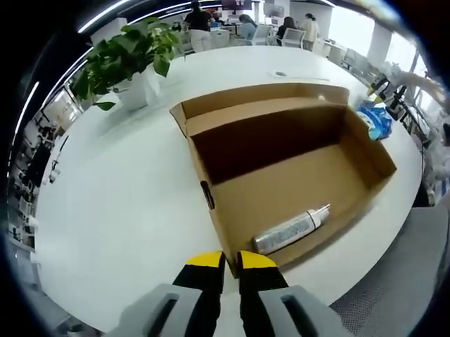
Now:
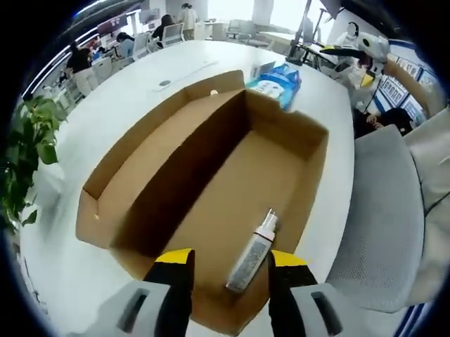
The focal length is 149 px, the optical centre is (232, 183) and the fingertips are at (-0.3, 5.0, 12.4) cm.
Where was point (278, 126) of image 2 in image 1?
[361, 147]
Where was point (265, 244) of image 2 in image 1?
[309, 226]
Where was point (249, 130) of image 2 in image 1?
[335, 143]
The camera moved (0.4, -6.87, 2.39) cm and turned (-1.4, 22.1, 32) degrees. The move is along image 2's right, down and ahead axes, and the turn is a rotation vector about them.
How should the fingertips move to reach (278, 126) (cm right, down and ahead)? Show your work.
Same point in image 1: (361, 147)
Lens distortion: too large to triangulate
Depth ≈ 23.9 cm
Right of the camera ≈ 8.1 cm
Down from the camera ≈ -10.0 cm
From the fingertips = (right, down, depth) − fingertips = (8.1, -10.0, 23.9) − (-0.3, 5.0, 12.4) = (8.4, -15.0, 11.5) cm
Between the fingers? no
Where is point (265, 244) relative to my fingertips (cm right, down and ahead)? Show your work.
Same point in image 1: (309, 226)
Lens distortion: too large to triangulate
Depth ≈ 17.2 cm
Right of the camera ≈ 4.2 cm
Down from the camera ≈ 7.7 cm
From the fingertips = (right, down, depth) − fingertips = (4.2, 7.7, 17.2) − (-0.3, 5.0, 12.4) = (4.5, 2.7, 4.8) cm
Between the fingers? no
